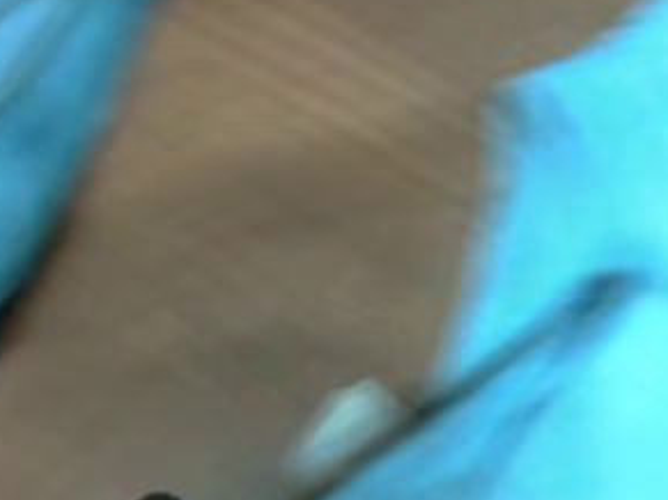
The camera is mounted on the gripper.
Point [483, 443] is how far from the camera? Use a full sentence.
The camera sees point [483, 443] at a depth of 19.7 cm.
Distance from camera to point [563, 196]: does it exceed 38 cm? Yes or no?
No.
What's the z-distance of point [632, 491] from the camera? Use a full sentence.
Measured from the camera, point [632, 491] is 18.8 cm away.
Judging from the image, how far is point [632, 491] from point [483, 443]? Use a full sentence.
The straight-line distance between point [632, 491] and point [483, 443] is 4.2 cm.
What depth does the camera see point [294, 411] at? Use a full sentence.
Measured from the camera, point [294, 411] is 20.7 cm away.
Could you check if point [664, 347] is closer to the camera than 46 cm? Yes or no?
Yes.
